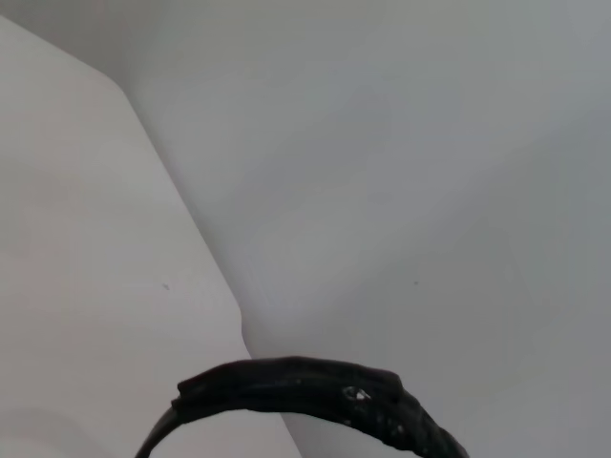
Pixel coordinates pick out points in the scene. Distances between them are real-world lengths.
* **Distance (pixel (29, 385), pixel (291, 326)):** 26.4cm.
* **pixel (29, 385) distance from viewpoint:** 31.1cm.
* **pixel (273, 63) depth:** 64.1cm.
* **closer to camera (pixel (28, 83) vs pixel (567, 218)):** Pixel (567, 218).
